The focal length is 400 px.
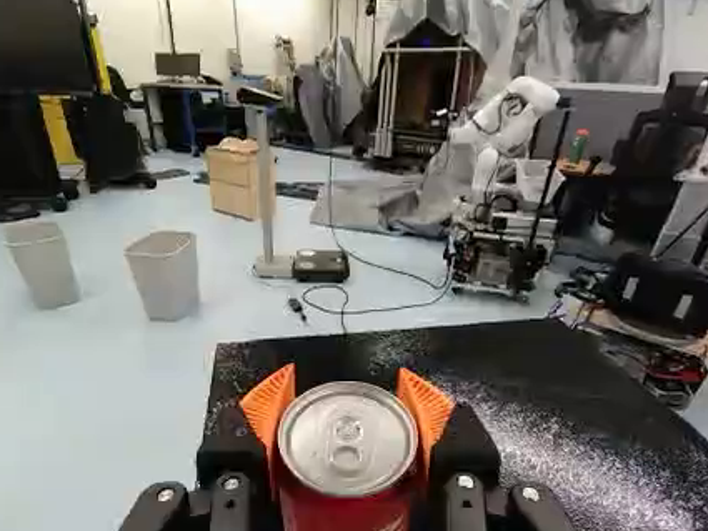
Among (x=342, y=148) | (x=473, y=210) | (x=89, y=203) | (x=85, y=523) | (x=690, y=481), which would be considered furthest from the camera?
(x=342, y=148)

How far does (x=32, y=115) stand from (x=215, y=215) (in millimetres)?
1526

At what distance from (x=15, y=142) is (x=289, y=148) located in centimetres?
438.8

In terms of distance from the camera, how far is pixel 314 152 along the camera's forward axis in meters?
7.05

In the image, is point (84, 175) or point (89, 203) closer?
point (89, 203)

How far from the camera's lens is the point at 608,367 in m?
0.46

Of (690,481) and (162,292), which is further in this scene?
(162,292)

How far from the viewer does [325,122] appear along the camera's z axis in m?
7.89

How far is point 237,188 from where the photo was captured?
352.9 centimetres

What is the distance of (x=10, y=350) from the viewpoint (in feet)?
5.59

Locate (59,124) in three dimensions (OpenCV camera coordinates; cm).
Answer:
(-298.7, -141.8, 420.9)

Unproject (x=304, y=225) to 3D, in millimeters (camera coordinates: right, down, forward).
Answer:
(-430, -331, 3518)

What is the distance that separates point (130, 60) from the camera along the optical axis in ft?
19.95

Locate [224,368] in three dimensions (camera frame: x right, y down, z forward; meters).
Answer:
(-0.144, 0.115, 0.430)

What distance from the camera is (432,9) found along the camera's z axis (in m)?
4.55

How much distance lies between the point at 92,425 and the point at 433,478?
160.9 cm

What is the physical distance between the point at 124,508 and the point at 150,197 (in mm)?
3728

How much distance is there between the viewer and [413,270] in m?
2.72

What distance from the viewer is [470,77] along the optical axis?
474.8 centimetres

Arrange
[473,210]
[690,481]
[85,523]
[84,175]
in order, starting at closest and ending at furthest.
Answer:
[690,481] < [85,523] < [473,210] < [84,175]

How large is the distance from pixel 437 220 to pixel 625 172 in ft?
4.16

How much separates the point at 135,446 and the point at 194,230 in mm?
2301

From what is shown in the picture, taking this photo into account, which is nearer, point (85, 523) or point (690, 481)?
point (690, 481)
